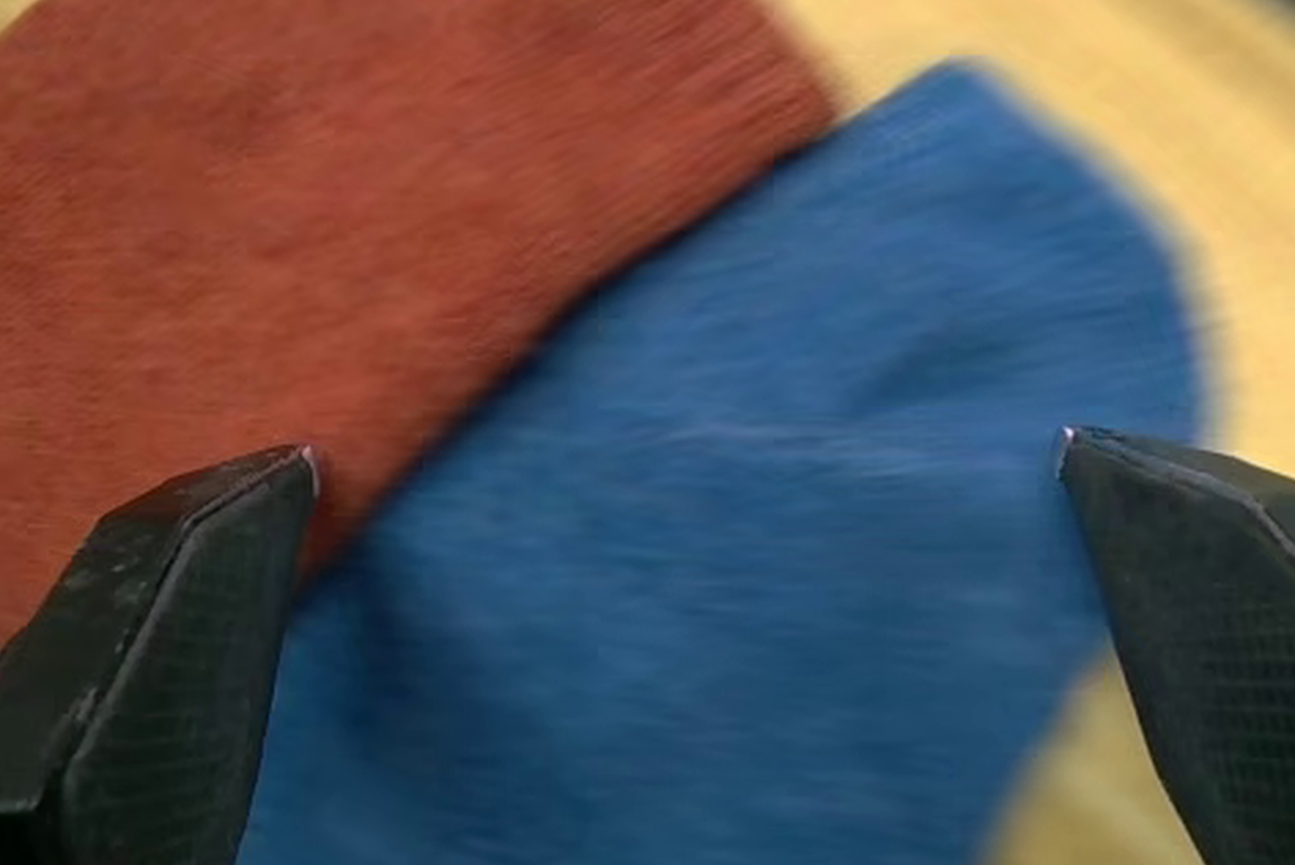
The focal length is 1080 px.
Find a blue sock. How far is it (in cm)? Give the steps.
Pixel: (821, 528)
Opposite edges: (427, 464), (1018, 772)
Span in pixels = sqrt((1018 - 427)^2 + (772 - 464)^2) = 666 px
Real span ≈ 6.2 cm
Depth = focal length * real span / span in pixels = 1080 * 6.2 / 666 = 10.1 cm
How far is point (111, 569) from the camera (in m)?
0.072
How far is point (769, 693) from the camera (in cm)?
9.8
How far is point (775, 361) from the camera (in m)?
0.110
